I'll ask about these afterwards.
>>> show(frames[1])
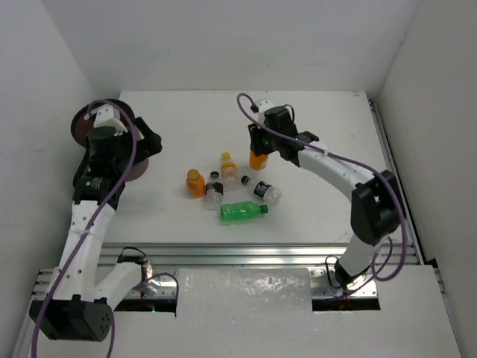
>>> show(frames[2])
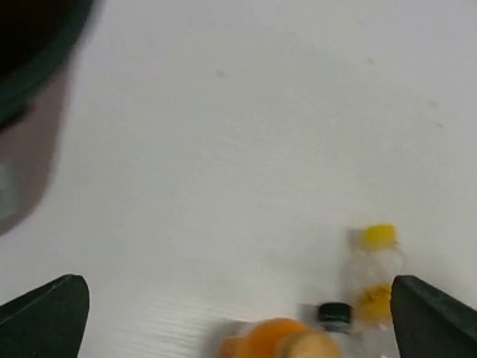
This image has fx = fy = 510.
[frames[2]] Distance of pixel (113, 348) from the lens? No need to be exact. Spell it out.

Fifteen inches.

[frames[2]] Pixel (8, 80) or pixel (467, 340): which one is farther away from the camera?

Pixel (8, 80).

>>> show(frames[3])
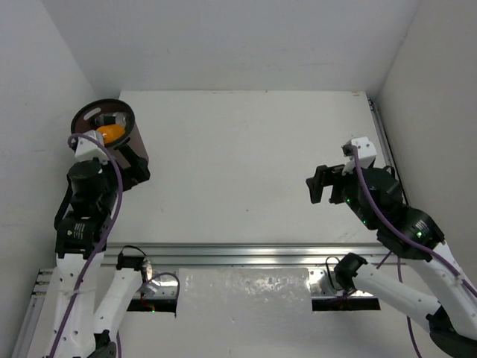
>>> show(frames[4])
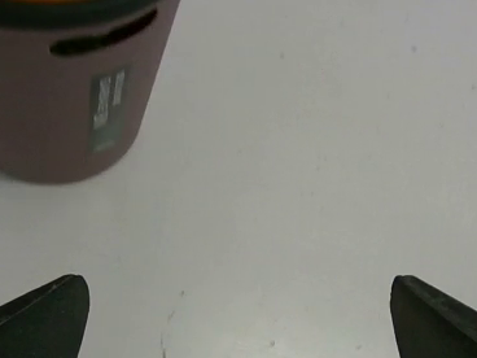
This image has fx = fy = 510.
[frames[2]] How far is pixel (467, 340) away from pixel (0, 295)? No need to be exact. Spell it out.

Fourteen inches.

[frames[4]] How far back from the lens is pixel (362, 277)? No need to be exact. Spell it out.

Nineteen inches.

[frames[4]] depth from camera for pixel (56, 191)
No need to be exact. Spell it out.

Seventeen inches.

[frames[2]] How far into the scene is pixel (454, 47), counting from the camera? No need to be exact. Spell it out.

Twenty-four inches.

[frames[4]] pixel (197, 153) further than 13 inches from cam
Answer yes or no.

Yes.

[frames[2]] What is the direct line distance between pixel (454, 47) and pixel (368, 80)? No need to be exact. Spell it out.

Six inches.

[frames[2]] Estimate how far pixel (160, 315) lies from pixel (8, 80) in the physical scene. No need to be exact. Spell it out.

Eleven inches.

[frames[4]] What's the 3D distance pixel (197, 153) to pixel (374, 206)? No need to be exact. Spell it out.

Seven inches.

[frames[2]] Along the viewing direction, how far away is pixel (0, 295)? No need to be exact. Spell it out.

Fifteen inches.

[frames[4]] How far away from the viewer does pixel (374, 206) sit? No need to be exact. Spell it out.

Twenty-one inches.

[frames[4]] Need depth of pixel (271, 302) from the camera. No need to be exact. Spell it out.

Eighteen inches.

